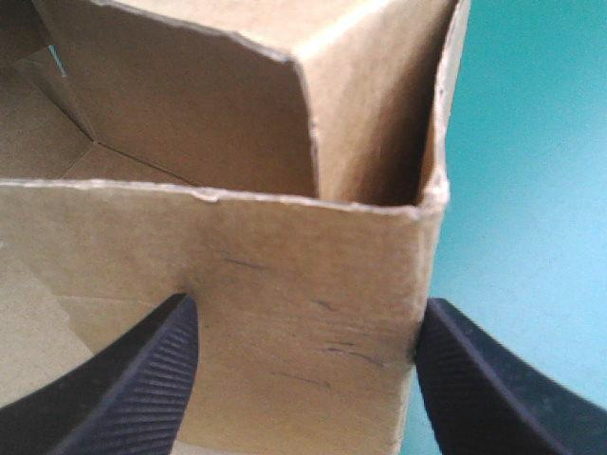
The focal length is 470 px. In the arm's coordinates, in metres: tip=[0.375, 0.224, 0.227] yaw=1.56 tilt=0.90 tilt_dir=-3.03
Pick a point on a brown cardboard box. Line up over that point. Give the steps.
Brown cardboard box: at (323, 272)
Where the gripper would land: (307, 328)
Gap right in the picture ≈ 0.007 m
Gap up in the picture ≈ 0.005 m
Picture right, in the arm's axes = (cos(yaw), sin(yaw)) = (cos(1.56), sin(1.56)) = (0.011, 1.000)
Picture up, in the arm's axes = (-sin(yaw), cos(yaw)) = (-1.000, 0.011)
Move = gap right × picture right + gap up × picture up = 0.007 × (0.011, 1.000) + 0.005 × (-1.000, 0.011) = (-0.005, 0.007) m
Target = tip + move = (0.375, 0.224) + (-0.005, 0.007) = (0.370, 0.231) m
Length of the move = √((-0.005)² + 0.007²) = 0.009 m
Lined up before moving (within 0.02 m)? 0.009 < 0.02, so yes
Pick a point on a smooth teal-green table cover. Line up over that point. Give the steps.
Smooth teal-green table cover: at (522, 263)
Where the gripper would land: (307, 328)
Gap right in the picture ≈ 0.104 m
Gap up in the picture ≈ 0.076 m
Picture right, in the arm's axes = (cos(yaw), sin(yaw)) = (cos(1.56), sin(1.56)) = (0.011, 1.000)
Picture up, in the arm's axes = (-sin(yaw), cos(yaw)) = (-1.000, 0.011)
Move = gap right × picture right + gap up × picture up = 0.104 × (0.011, 1.000) + 0.076 × (-1.000, 0.011) = (-0.075, 0.105) m
Target = tip + move = (0.375, 0.224) + (-0.075, 0.105) = (0.300, 0.329) m
Length of the move = √((-0.075)² + 0.105²) = 0.129 m
Lined up before moving (within 0.02 m)? 0.129 ≥ 0.02, so no
